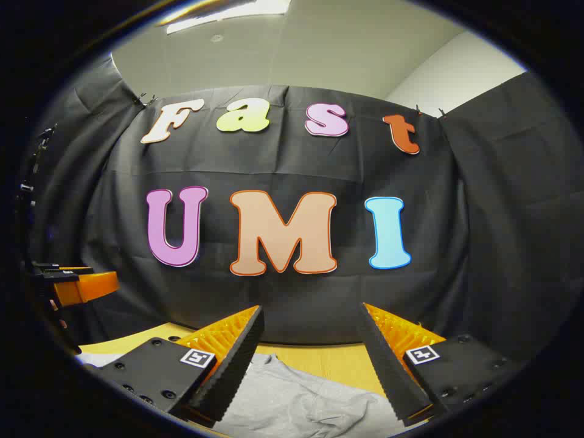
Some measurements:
Judging from the image, how far is the surface at x=463, y=260 from the surface at x=353, y=191? Give it in centimeters. Digits only.
Answer:
63.7
depth of the surface at x=463, y=260
Give it in centimeters. Digits only.
Answer:
60.6
100 centimeters — is the surface at x=172, y=155 closer than that to the camera? (Y/N)
Answer:
Y
the camera and the surface at x=353, y=191 more than 56 centimeters apart? (Y/N)
Answer:
Y
If I'm looking through this camera, how far away is the surface at x=320, y=266? Give it in centimeters. Digits only.
Answer:
62.5
What's the z-distance of the surface at x=466, y=230 from the camera? Give it in centimeters. Digits only.
Answer:
63.7
dist the surface at x=418, y=95 to the surface at x=320, y=266? Give it in centimeters. Digits only.
Answer:
192.4
